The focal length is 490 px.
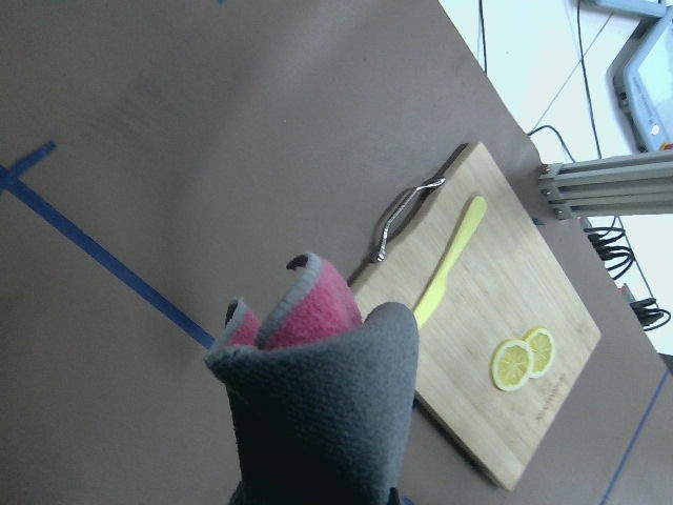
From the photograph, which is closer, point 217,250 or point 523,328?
point 217,250

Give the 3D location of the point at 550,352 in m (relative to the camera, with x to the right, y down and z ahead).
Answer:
(0.255, 0.117, 0.584)

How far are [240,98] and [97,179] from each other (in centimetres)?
12.8

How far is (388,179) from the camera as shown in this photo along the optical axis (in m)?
0.47

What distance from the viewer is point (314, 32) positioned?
0.43 m

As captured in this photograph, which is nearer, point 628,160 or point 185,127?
point 185,127

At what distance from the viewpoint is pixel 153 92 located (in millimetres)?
363

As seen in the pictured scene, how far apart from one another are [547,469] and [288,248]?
1.492 ft

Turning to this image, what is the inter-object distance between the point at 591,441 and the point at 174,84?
2.202ft

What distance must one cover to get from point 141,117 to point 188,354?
183 millimetres

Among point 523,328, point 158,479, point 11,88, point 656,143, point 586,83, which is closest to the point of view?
point 11,88

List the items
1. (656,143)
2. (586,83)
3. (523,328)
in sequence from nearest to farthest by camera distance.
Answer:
1. (523,328)
2. (586,83)
3. (656,143)

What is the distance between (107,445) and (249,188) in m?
0.22

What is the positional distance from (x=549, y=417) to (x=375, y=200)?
0.36m

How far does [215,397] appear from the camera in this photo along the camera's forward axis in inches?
15.59

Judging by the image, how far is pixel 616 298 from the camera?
67.9 centimetres

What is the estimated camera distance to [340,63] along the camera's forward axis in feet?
1.45

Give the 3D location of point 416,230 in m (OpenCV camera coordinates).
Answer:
(0.078, -0.024, 0.476)

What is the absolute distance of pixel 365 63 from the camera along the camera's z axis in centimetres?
45.7

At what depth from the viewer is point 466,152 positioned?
1.684 ft

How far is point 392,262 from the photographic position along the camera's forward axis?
462 mm

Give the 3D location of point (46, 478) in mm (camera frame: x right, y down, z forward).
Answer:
(-201, 155, 337)

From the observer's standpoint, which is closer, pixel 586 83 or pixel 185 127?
pixel 185 127
